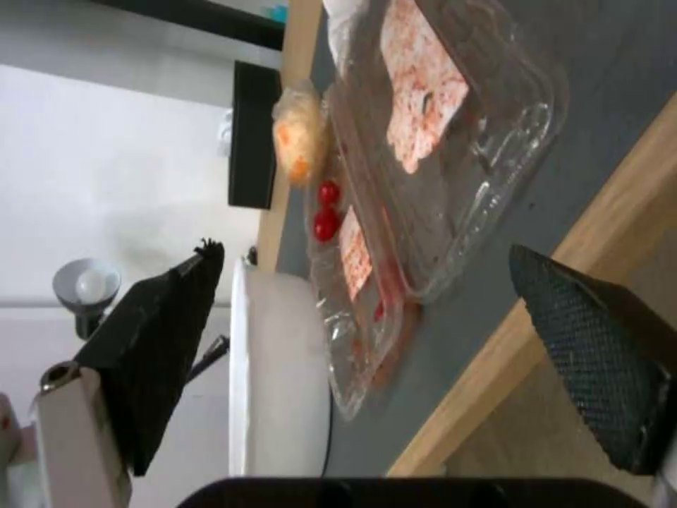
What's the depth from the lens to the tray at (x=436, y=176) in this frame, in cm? 21.1 cm.
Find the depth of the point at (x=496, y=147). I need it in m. 0.170 m.
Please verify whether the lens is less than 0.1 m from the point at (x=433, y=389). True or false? False.
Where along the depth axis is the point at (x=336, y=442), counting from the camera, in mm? 367 mm.
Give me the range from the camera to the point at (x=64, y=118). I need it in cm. 71.7 cm.
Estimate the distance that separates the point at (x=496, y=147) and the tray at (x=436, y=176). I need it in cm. 4.5 cm.
